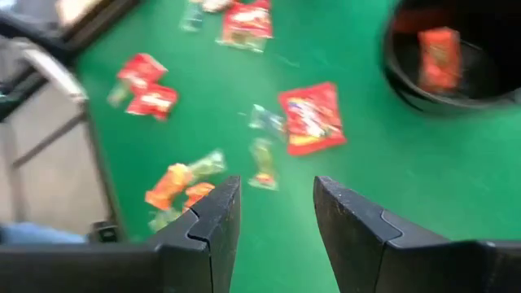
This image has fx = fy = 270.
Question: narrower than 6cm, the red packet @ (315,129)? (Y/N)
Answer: N

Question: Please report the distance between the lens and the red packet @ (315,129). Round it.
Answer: The red packet @ (315,129) sits 36cm from the camera.

